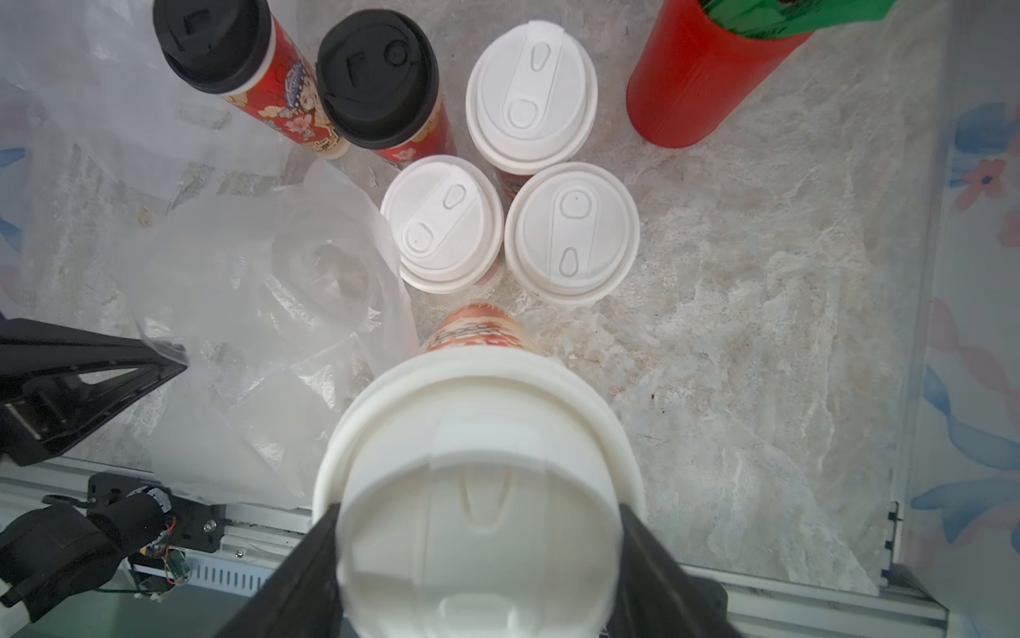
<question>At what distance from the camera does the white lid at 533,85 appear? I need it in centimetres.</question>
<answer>23.7 cm</answer>
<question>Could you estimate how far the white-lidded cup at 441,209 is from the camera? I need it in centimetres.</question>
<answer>24.3 cm</answer>
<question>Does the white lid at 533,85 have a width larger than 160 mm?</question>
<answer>No</answer>
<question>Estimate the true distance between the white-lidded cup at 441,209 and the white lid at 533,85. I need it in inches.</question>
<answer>3.8 in</answer>
